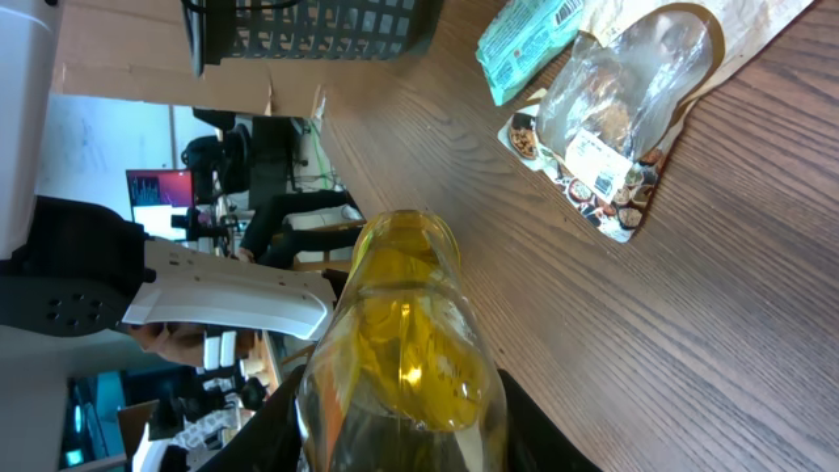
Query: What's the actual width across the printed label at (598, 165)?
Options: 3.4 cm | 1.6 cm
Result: 3.4 cm
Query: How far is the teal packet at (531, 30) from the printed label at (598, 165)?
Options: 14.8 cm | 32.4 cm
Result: 14.8 cm
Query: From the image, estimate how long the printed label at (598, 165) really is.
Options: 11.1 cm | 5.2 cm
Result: 5.2 cm
